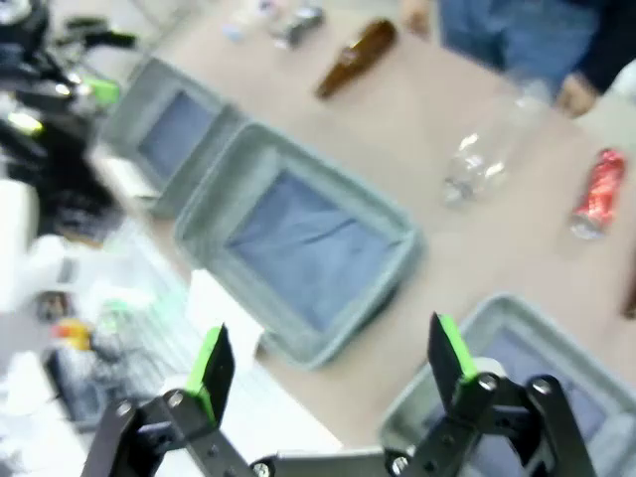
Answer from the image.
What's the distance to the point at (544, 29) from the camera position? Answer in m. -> 0.46 metres
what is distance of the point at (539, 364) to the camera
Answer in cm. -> 37 centimetres
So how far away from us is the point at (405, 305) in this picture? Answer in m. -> 0.46 metres
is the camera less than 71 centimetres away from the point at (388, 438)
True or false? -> true
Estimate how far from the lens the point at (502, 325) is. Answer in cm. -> 40 centimetres
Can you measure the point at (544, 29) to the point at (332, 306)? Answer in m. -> 0.59 metres
